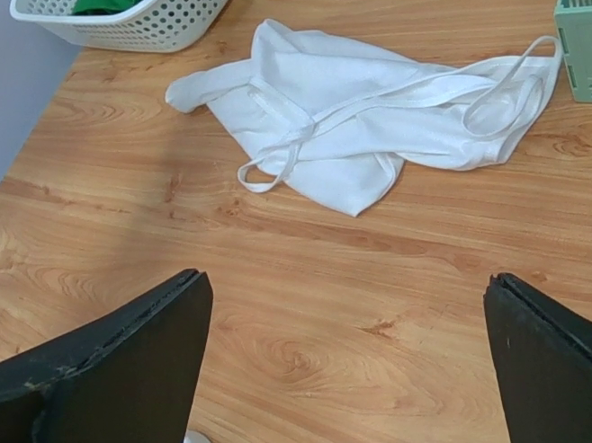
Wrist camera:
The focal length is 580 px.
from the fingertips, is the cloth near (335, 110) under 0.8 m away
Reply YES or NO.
YES
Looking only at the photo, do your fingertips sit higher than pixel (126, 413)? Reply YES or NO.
YES
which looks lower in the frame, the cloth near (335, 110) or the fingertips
the fingertips
